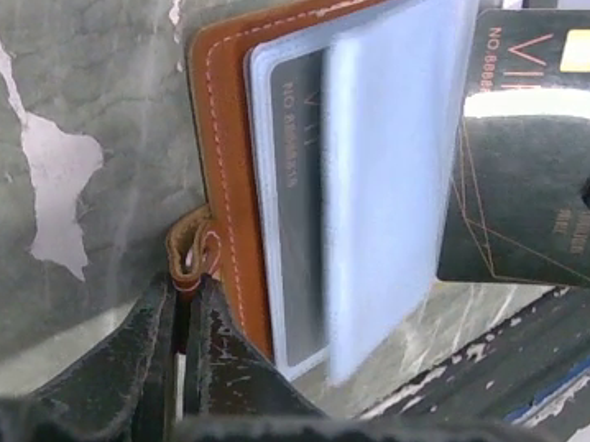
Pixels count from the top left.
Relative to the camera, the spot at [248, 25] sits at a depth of 12.9 cm.
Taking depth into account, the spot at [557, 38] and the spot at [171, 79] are 10.1 cm apart.
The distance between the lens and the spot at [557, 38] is 17.1 cm.
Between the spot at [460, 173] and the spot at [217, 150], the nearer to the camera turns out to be the spot at [217, 150].
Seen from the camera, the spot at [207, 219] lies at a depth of 14.6 cm.
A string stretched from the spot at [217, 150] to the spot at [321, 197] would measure 2.6 cm.
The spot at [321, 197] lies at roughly 14.6 cm from the camera.
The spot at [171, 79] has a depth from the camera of 13.2 cm.
